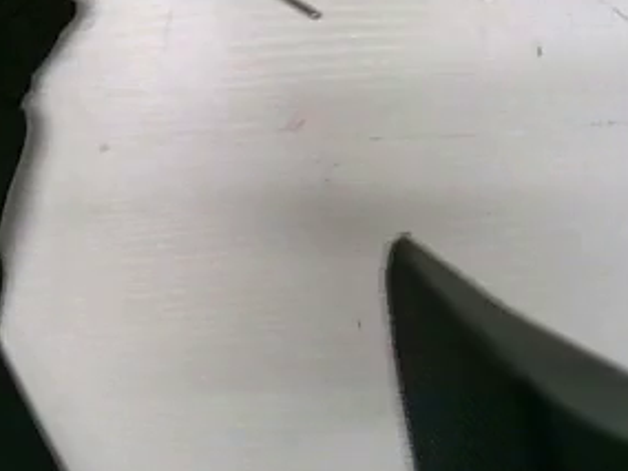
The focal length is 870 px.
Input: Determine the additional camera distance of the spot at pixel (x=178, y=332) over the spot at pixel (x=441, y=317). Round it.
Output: 18 cm.
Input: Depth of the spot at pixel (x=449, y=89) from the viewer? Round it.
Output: 27 cm.
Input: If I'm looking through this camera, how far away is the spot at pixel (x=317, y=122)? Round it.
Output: 27 cm.
